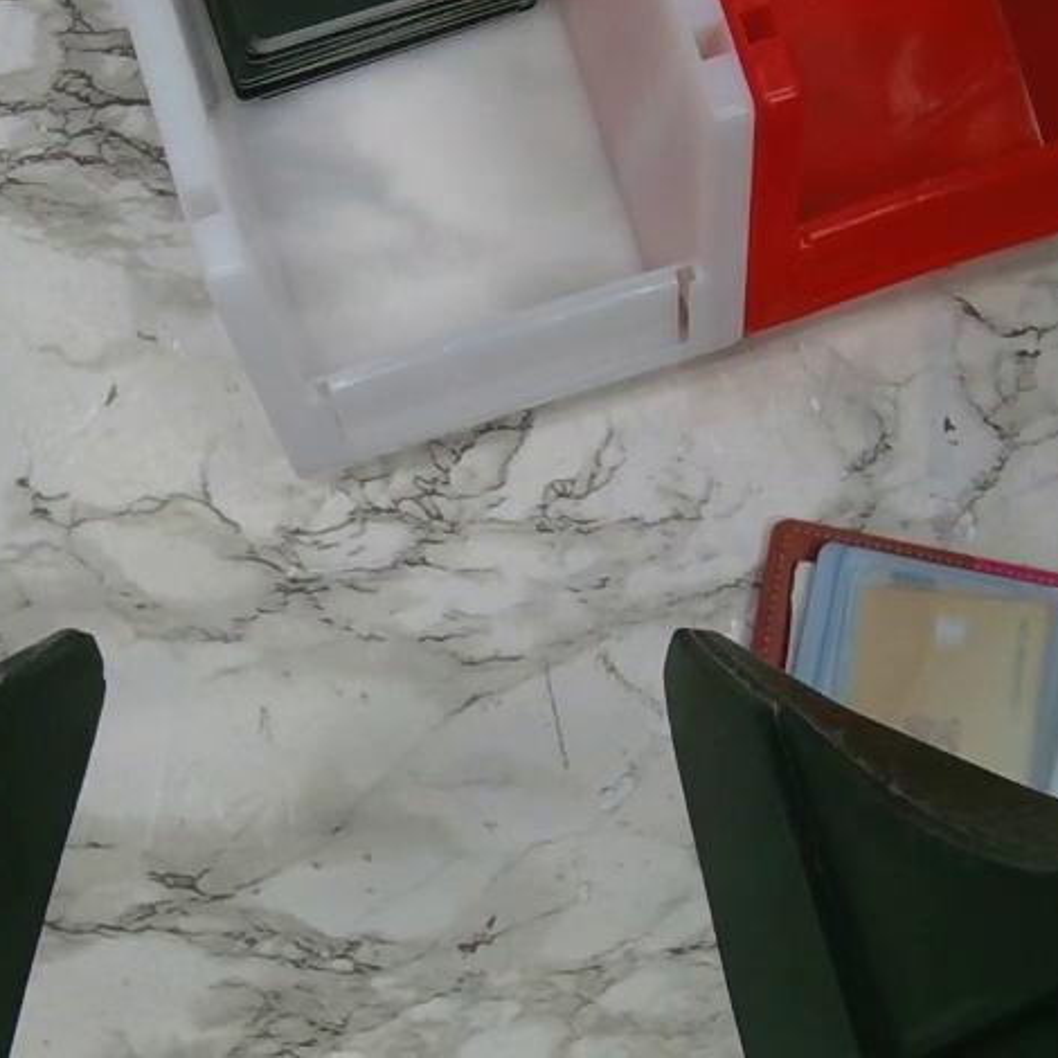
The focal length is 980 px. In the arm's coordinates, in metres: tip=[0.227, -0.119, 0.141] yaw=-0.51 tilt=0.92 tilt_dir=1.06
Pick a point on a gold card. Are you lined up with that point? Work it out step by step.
Gold card: pixel (953, 647)
Spot straight below the gripper: (408, 615)
Error right in the picture ≈ 0.152 m
Error up in the picture ≈ -0.010 m
Picture right, in the arm's axes = (cos(yaw), sin(yaw)) = (cos(-0.51), sin(-0.51)) = (0.873, -0.488)
Picture up, in the arm's axes = (-sin(yaw), cos(yaw)) = (0.488, 0.873)
Move = error right × picture right + error up × picture up = 0.152 × (0.873, -0.488) + (-0.010) × (0.488, 0.873) = (0.128, -0.083) m
New position = tip + move = (0.227, -0.119) + (0.128, -0.083) = (0.355, -0.202) m
Length of the move = √(0.128² + (-0.083)²) = 0.153 m
Lined up (within 0.02 m)? 0.153 ≥ 0.02, so no
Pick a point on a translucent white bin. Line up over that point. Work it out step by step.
Translucent white bin: pixel (469, 212)
Spot straight below the gripper: (408, 615)
Error right in the picture ≈ 0.018 m
Error up in the picture ≈ 0.115 m
Picture right, in the arm's axes = (cos(yaw), sin(yaw)) = (cos(-0.51), sin(-0.51)) = (0.873, -0.488)
Picture up, in the arm's axes = (-sin(yaw), cos(yaw)) = (0.488, 0.873)
Move = error right × picture right + error up × picture up = 0.018 × (0.873, -0.488) + 0.115 × (0.488, 0.873) = (0.072, 0.092) m
New position = tip + move = (0.227, -0.119) + (0.072, 0.092) = (0.299, -0.027) m
Length of the move = √(0.072² + 0.092²) = 0.117 m
Already lined up (within 0.02 m)? 0.117 ≥ 0.02, so no
